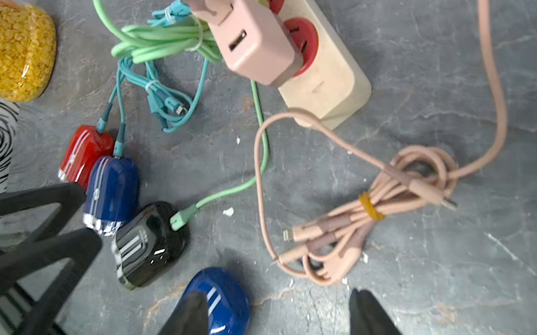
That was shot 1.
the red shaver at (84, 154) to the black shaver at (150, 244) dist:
138 mm
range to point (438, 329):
185 mm
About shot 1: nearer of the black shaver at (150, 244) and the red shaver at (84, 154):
the black shaver
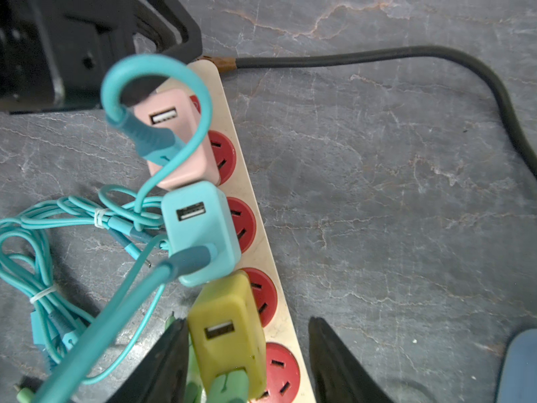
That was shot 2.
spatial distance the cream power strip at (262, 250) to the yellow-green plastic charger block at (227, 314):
62 mm
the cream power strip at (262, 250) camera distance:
147 mm
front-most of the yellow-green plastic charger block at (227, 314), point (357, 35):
the yellow-green plastic charger block at (227, 314)
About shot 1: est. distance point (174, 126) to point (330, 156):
145 mm
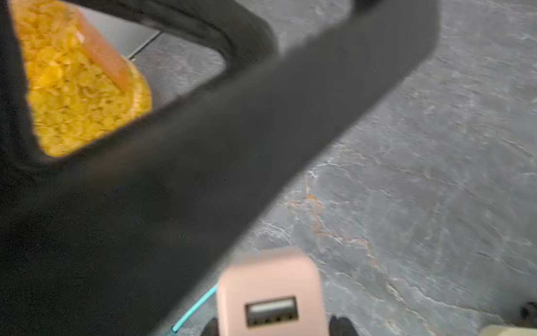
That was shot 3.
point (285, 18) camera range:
339 mm
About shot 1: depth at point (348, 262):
203 mm
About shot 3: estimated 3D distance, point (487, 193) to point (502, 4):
171 mm
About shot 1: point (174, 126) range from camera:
288 mm
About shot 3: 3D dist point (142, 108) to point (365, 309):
249 mm
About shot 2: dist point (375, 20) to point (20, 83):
242 mm
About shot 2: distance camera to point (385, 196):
187 mm
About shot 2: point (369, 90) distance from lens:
194 mm
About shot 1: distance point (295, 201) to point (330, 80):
86 mm
